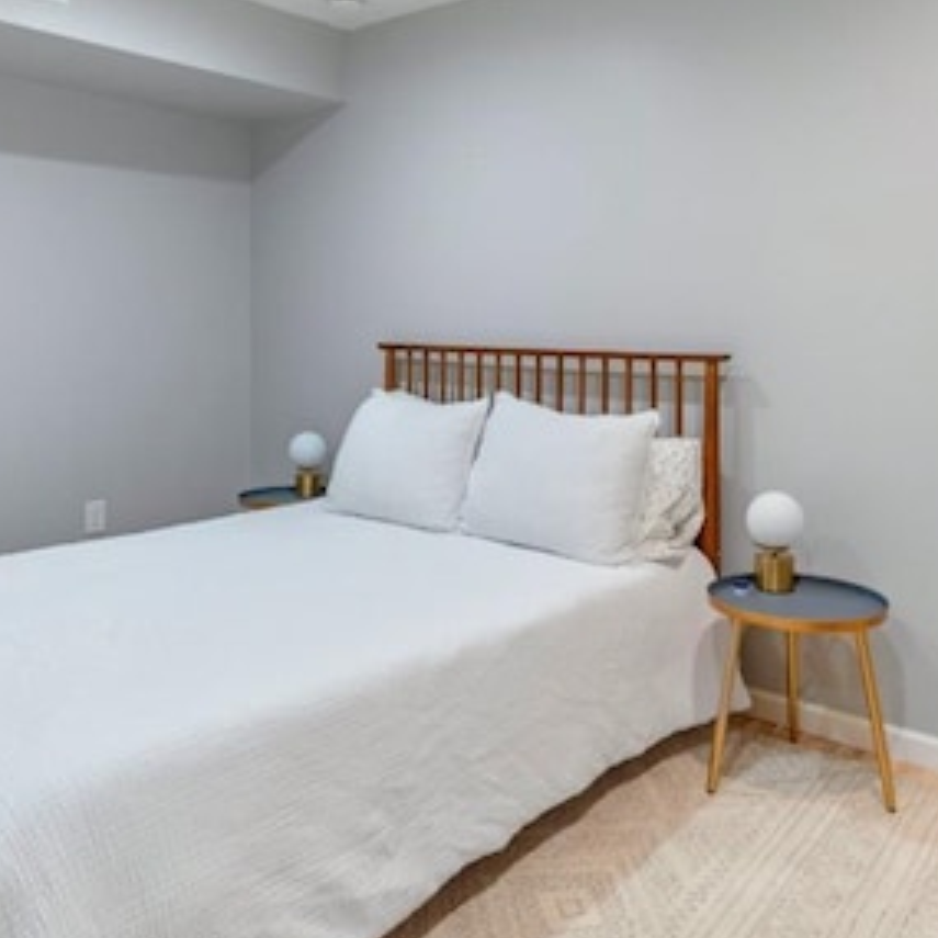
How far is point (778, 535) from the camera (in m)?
2.98
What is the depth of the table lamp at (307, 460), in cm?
417.6
